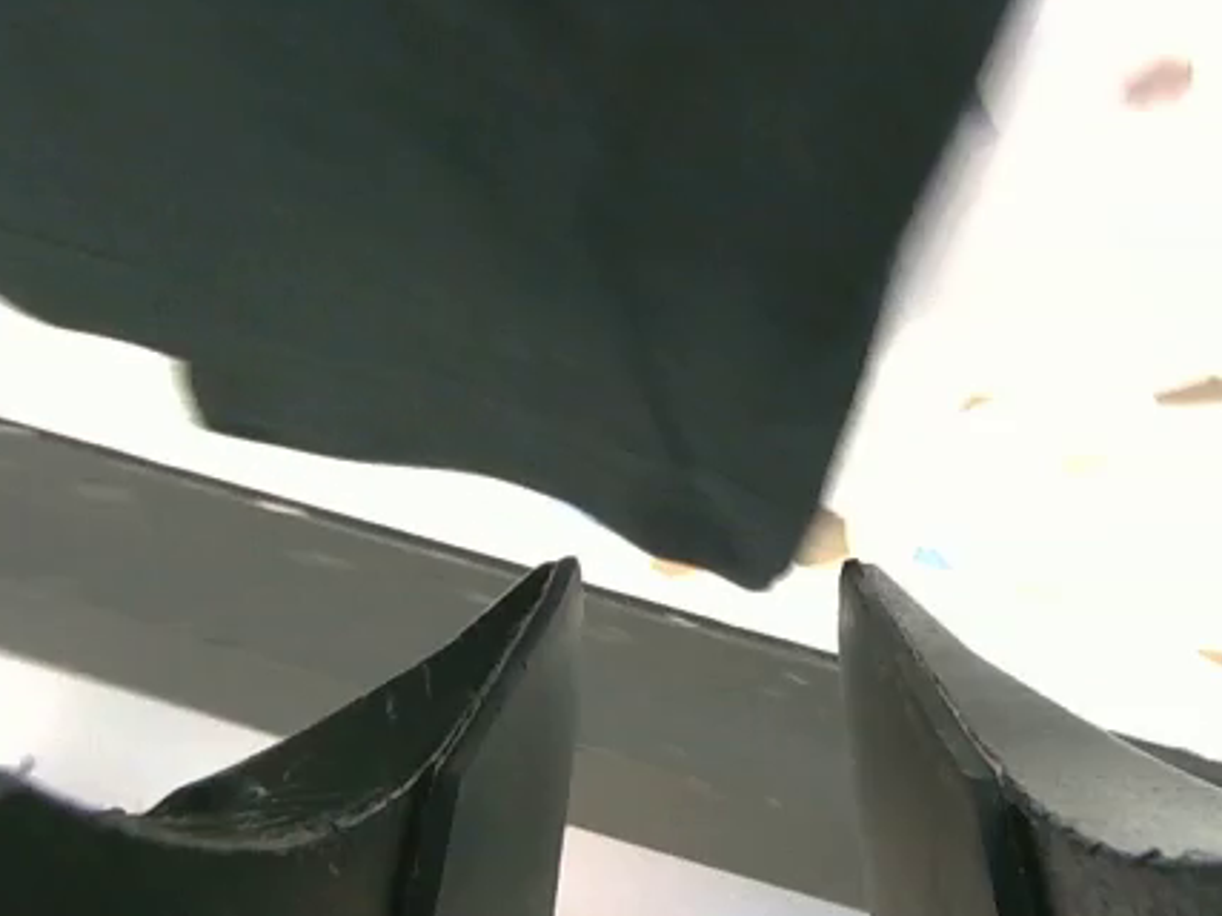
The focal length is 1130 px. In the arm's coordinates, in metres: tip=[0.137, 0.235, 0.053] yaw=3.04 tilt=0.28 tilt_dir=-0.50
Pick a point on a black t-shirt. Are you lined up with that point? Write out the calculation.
Black t-shirt: pixel (482, 101)
Spot straight below the gripper: (777, 385)
Error right in the image ≈ -0.042 m
Error up in the image ≈ 0.044 m
Image right, in the arm's axes = (cos(yaw), sin(yaw)) = (cos(3.04), sin(3.04)) = (-0.995, 0.101)
Image up, in the arm's axes = (-sin(yaw), cos(yaw)) = (-0.101, -0.995)
Move = error right × image right + error up × image up = -0.042 × (-0.995, 0.101) + 0.044 × (-0.101, -0.995) = (0.037, -0.048) m
Goal = tip + move = (0.137, 0.235) + (0.037, -0.048) = (0.174, 0.187) m
Distance to move = √(0.037² + (-0.048)²) = 0.061 m
Lined up (within 0.02 m)? 0.061 ≥ 0.02, so no
